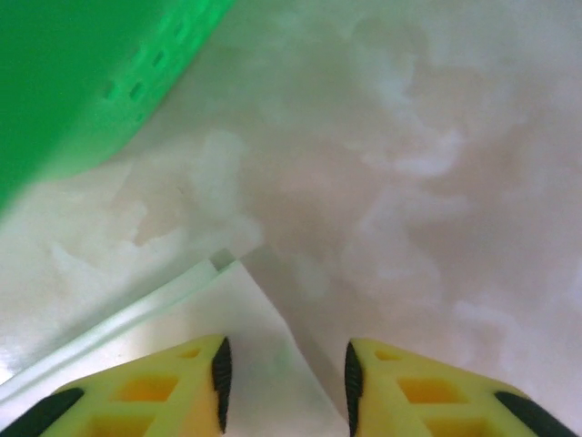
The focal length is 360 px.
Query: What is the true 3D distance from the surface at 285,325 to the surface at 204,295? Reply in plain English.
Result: A straight line from the surface at 285,325 to the surface at 204,295 would be 1.0 inches long.
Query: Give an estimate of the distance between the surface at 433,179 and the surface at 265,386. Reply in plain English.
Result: The distance of the surface at 433,179 from the surface at 265,386 is about 3.0 inches.
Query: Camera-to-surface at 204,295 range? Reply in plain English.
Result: Seen from the camera, the surface at 204,295 lies at a depth of 3.9 inches.
